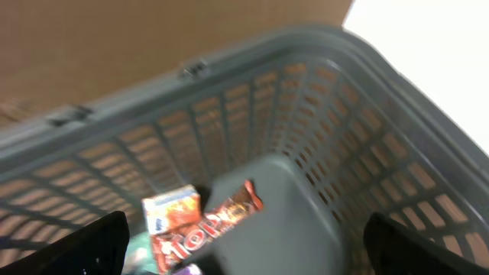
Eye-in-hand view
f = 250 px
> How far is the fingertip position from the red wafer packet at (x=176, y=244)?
Approximately 287 mm.
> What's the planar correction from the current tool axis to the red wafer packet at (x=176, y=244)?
Left by 97 mm; down by 210 mm.
